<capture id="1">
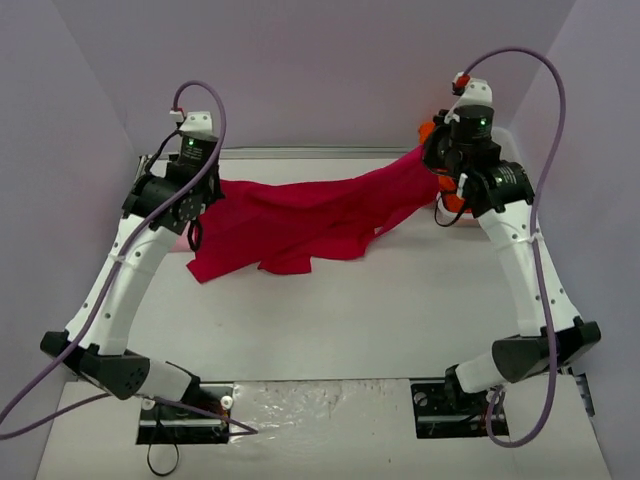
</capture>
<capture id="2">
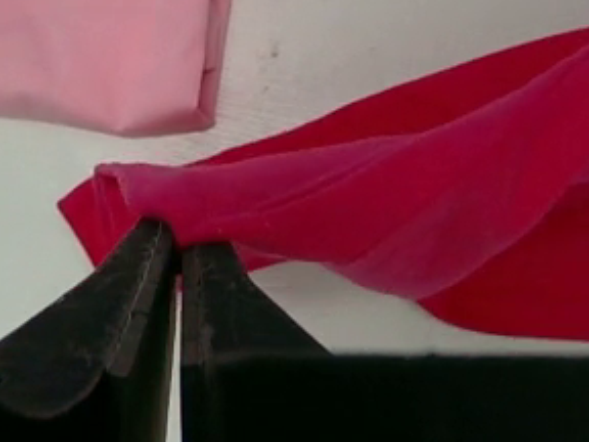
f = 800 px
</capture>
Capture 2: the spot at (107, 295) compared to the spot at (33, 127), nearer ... the spot at (107, 295)
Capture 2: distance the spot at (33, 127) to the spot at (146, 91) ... 8.2 centimeters
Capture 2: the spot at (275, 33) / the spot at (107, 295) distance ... 40.0 centimeters
